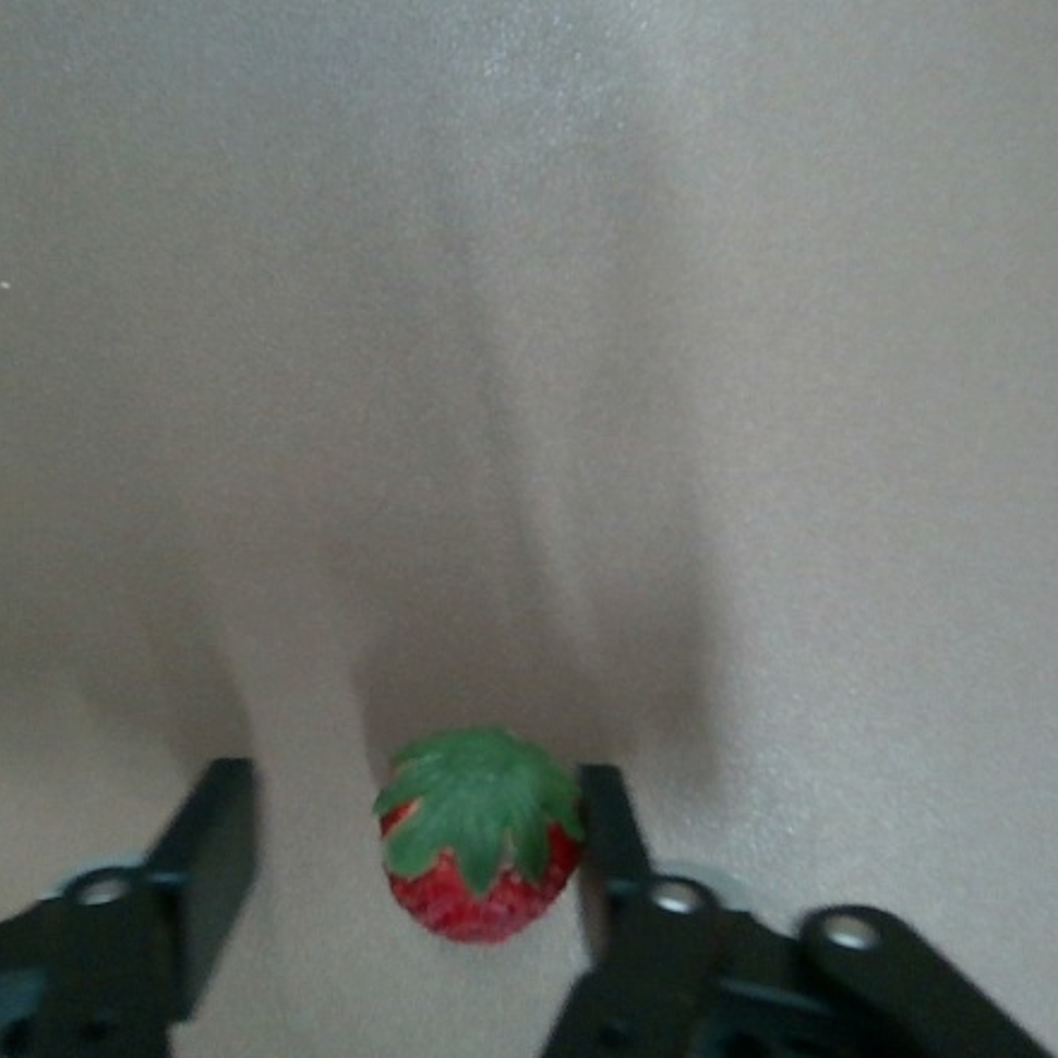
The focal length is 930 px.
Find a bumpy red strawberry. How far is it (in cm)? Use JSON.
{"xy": [478, 807], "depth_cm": 13.3}
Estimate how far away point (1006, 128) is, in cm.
14.4
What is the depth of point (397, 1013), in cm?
15.9
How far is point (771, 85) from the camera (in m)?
0.14
